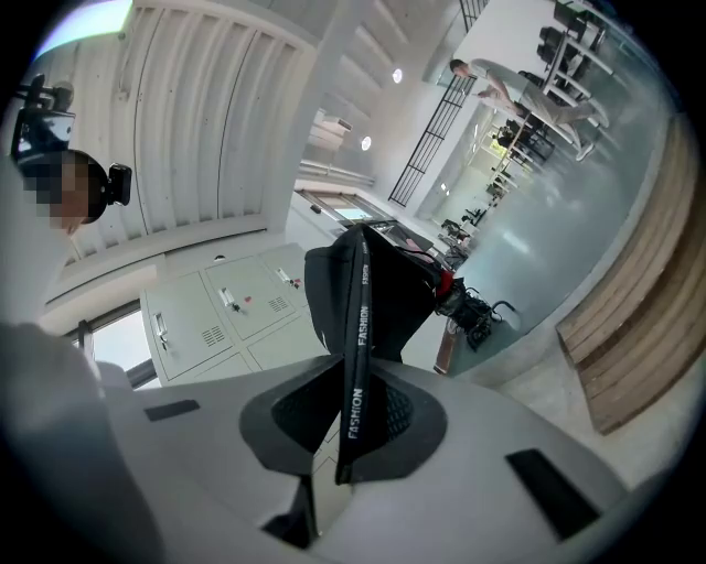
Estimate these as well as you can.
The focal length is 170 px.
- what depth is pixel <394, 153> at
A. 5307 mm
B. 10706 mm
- A
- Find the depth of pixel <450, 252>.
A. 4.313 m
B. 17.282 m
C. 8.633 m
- A
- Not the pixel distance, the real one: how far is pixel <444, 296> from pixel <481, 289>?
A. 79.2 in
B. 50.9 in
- A
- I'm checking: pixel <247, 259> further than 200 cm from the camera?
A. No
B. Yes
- A
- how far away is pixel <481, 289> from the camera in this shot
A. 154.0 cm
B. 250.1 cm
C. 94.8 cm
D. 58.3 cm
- B
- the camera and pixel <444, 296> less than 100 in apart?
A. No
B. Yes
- B
